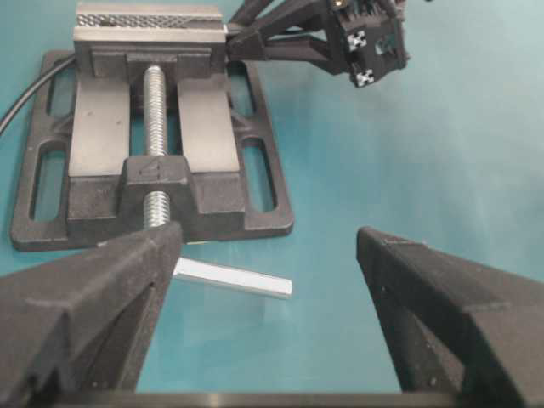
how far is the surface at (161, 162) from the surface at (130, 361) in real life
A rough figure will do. Approx. 18 centimetres
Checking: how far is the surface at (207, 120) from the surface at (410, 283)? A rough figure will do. Approx. 26 centimetres
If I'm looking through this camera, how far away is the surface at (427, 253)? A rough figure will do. Approx. 13 centimetres
